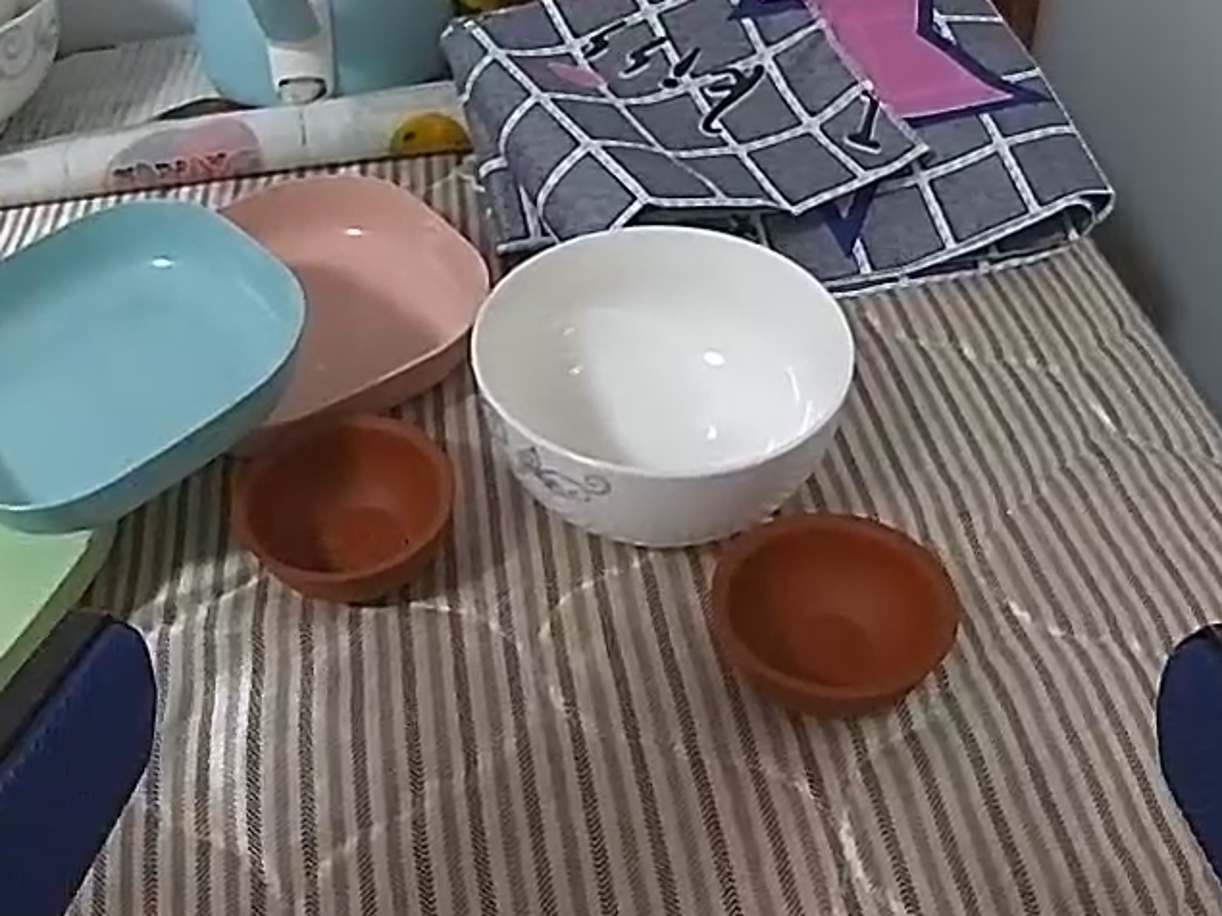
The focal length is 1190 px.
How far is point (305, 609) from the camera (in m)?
0.359
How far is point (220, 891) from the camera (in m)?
0.278
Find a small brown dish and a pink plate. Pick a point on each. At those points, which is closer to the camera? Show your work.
Small brown dish: pixel (830, 610), depth ≈ 34.5 cm
Pink plate: pixel (393, 289), depth ≈ 48.6 cm
Depths: 34.5 < 48.6
Closer to the camera: small brown dish
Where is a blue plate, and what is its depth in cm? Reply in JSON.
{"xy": [126, 351], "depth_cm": 39.5}
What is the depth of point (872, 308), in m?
0.483
